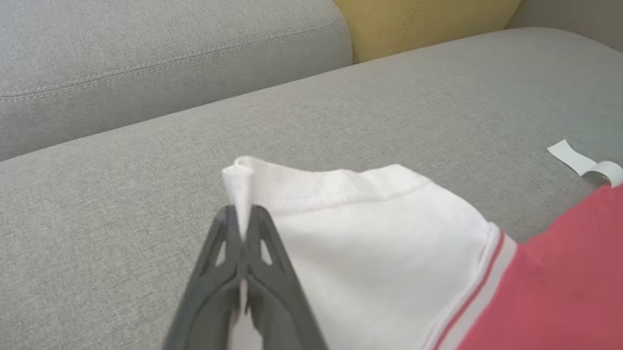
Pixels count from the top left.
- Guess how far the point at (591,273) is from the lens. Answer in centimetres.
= 25.9
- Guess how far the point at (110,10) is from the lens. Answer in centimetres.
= 42.4
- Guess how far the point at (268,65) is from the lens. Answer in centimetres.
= 51.1
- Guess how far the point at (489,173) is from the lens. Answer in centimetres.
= 31.9
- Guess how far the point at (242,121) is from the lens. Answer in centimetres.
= 32.2
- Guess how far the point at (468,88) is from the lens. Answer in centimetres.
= 41.6
